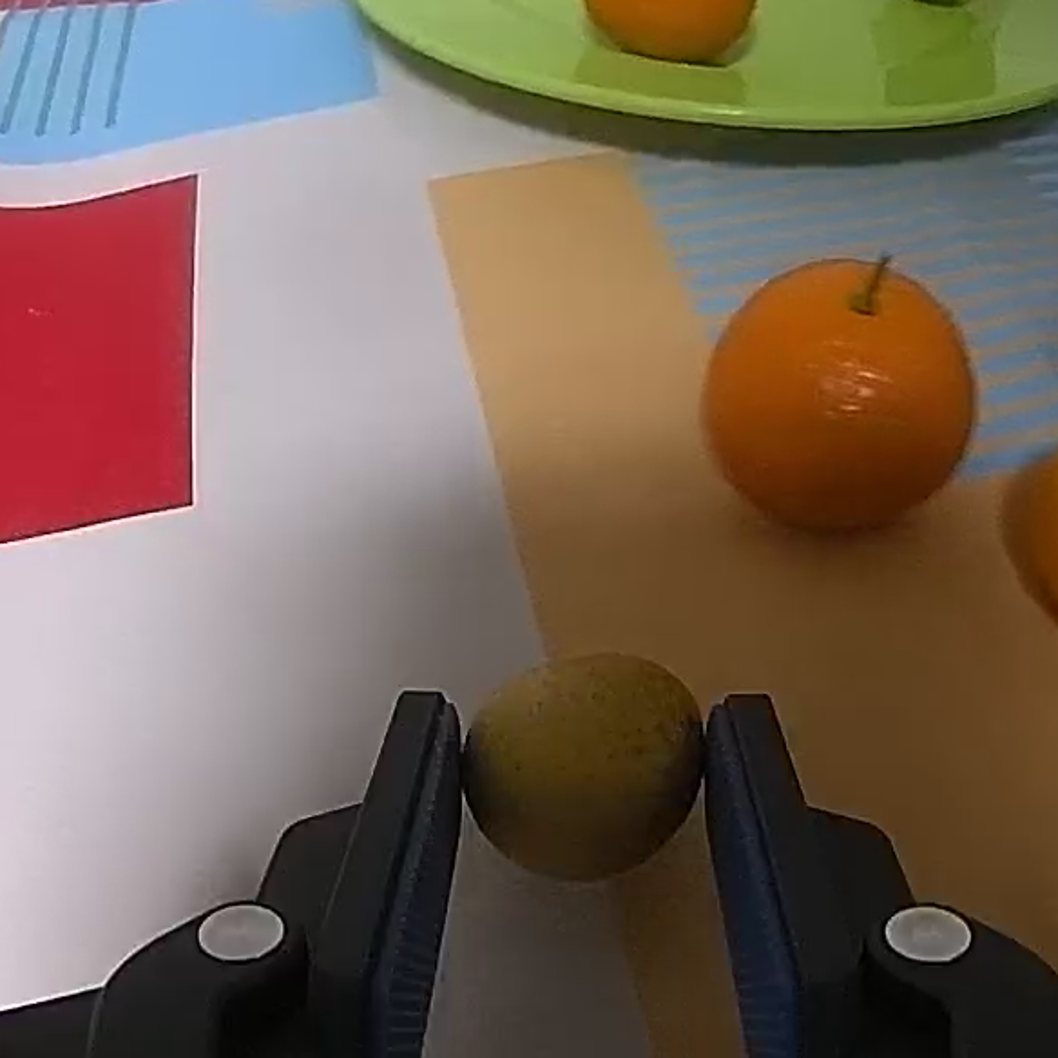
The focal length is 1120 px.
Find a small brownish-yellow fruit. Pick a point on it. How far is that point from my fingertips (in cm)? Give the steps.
Where the fingertips would meet: pixel (580, 733), depth ≈ 13.1 cm
Small brownish-yellow fruit: pixel (584, 761), depth ≈ 10.9 cm
Ahead = object depth - fingertip depth = 10.9 - 13.1 = -2.2 cm
Right of the fingertips ≈ 0.0 cm
Down from the fingertips ≈ -0.3 cm
Total distance = √(ahead² + right² + down²) = √((-2.2)² + 0.0² + (-0.3)²) = 2.2 cm
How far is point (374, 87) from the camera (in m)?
0.253
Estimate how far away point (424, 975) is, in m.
0.086
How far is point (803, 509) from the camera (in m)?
0.156
